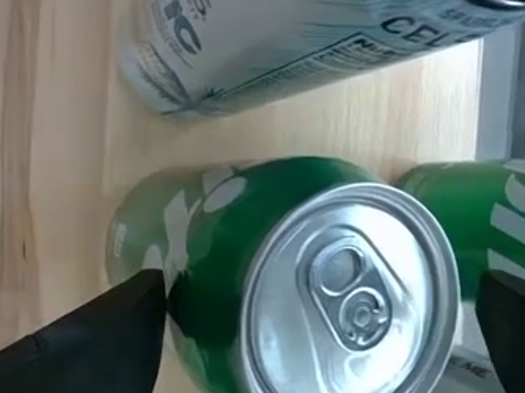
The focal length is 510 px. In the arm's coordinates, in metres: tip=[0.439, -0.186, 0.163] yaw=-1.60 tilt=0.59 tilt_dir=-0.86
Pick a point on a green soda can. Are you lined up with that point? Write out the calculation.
Green soda can: pixel (302, 255)
Going straight down, the gripper lands at: (338, 296)
Offset right in the picture ≈ -0.011 m
Offset up in the picture ≈ 0.009 m
Picture right, in the arm's axes = (cos(yaw), sin(yaw)) = (cos(-1.60), sin(-1.60)) = (-0.029, -1.000)
Picture up, in the arm's axes = (-sin(yaw), cos(yaw)) = (1.000, -0.029)
Move = offset right * picture right + offset up * picture up = -0.011 * (-0.029, -1.000) + 0.009 * (1.000, -0.029) = (0.009, 0.011) m
Target = tip + move = (0.439, -0.186) + (0.009, 0.011) = (0.448, -0.175) m
Distance to move = sqrt(0.009^2 + 0.011^2) = 0.014 m
Lined up (within 0.02 m)? 0.014 < 0.02, so yes
